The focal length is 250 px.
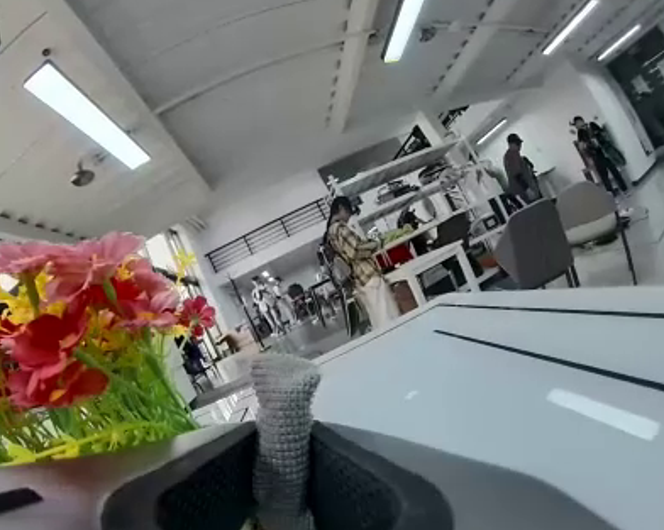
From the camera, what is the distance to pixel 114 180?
2.138m

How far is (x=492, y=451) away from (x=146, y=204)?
152.99 inches

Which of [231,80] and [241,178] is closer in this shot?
[231,80]

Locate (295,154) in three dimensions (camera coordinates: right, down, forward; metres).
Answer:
(-0.530, -1.744, 3.890)

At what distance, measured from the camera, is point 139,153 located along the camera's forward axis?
66.38 inches

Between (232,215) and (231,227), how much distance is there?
0.842ft

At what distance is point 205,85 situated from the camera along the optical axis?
1.851 meters

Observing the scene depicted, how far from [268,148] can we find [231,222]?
216.1 cm

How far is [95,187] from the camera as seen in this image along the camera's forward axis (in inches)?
79.24

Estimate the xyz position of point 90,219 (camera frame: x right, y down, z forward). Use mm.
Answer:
(-2961, -679, 2339)

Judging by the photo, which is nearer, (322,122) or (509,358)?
(509,358)

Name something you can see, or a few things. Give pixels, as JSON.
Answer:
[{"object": "grey knitted cloth", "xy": [285, 434]}, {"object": "flowers", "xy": [51, 332]}]

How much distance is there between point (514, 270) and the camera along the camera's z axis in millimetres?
1296

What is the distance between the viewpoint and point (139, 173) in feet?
7.616

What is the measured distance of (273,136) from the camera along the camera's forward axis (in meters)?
3.205

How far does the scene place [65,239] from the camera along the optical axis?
7.102ft

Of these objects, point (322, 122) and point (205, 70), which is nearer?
point (205, 70)

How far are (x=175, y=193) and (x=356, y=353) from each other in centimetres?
366.4
